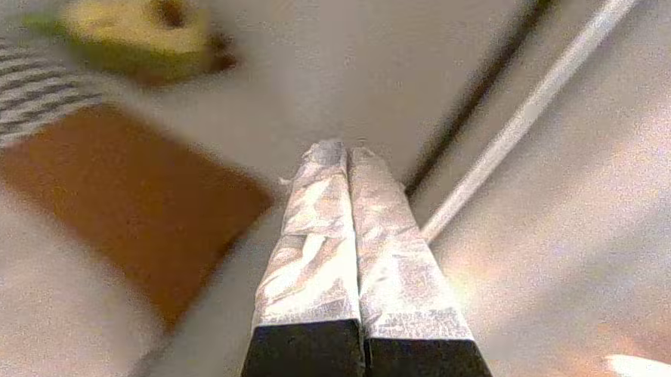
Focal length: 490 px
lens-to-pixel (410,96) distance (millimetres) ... 543
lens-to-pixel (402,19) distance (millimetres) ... 501
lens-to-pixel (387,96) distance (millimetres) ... 557
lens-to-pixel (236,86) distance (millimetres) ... 670
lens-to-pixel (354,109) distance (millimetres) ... 591
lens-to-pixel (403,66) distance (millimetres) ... 528
